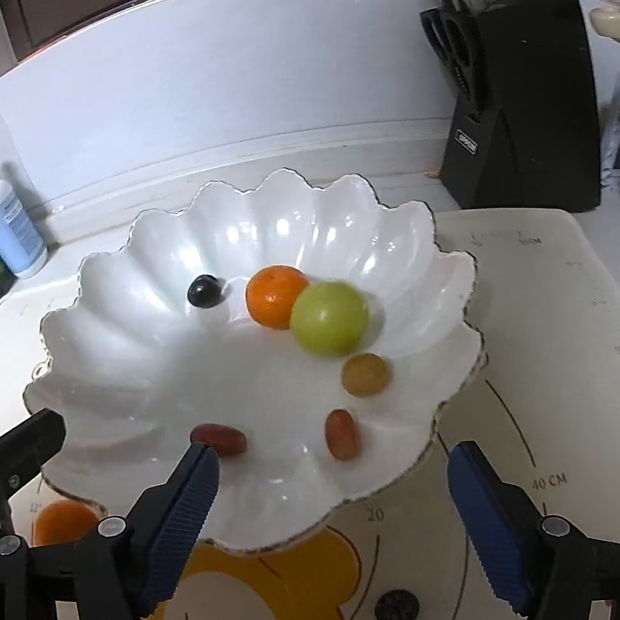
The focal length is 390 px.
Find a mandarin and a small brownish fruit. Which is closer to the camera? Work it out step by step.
Mandarin: pixel (276, 296), depth: about 25.5 cm
Small brownish fruit: pixel (364, 374), depth: about 22.1 cm
Compare the depths: 22.1 < 25.5
Closer: small brownish fruit
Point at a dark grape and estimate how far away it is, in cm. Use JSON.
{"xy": [204, 291], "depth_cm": 28.4}
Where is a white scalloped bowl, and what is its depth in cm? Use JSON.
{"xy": [135, 350], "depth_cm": 27.1}
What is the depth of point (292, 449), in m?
0.219
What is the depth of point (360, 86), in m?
0.346
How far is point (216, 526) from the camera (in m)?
0.165
